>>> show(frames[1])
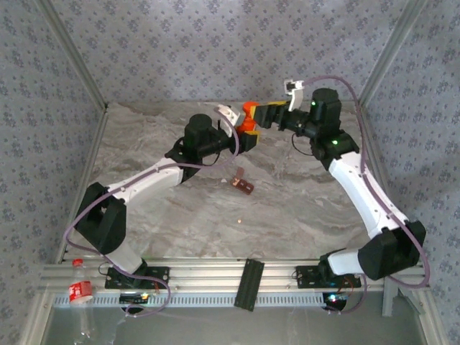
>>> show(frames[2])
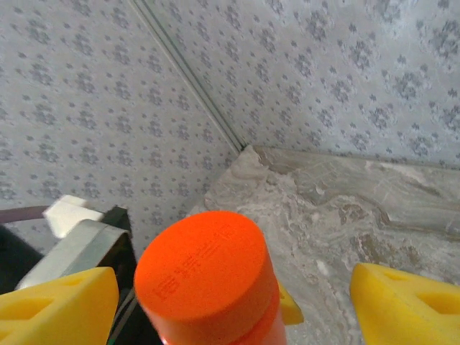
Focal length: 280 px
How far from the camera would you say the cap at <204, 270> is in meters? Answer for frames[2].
0.095
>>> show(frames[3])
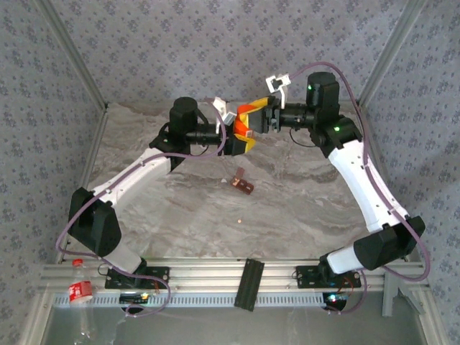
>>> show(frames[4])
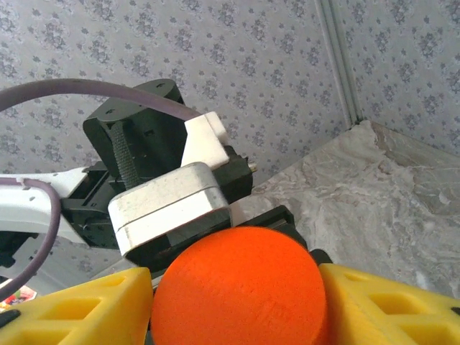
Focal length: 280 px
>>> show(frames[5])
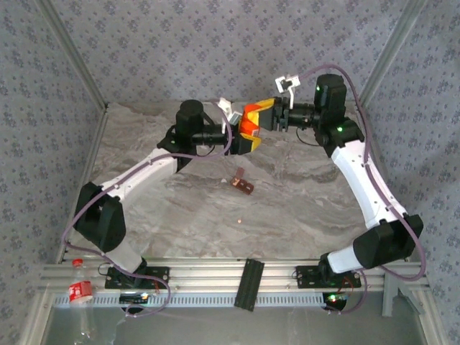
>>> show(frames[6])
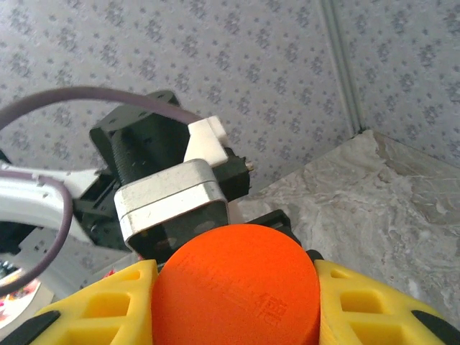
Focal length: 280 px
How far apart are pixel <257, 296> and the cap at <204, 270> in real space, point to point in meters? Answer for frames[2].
0.019
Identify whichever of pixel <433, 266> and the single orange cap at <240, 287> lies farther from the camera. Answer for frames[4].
pixel <433, 266>
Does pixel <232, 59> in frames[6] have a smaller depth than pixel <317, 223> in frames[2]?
No.
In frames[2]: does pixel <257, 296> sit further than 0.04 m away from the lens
Yes.
